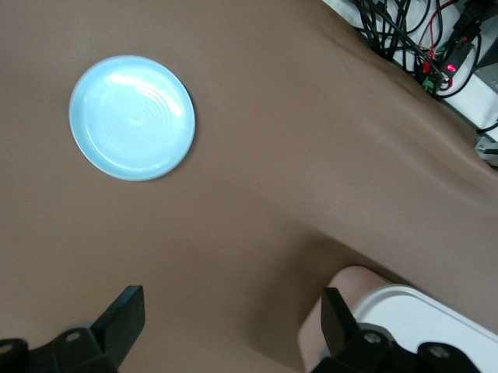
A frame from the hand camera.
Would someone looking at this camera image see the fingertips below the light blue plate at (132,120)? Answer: yes
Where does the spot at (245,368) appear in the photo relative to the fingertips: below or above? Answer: below
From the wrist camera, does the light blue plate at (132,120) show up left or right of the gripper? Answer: left
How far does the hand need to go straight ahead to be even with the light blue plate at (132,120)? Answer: 0.319 metres
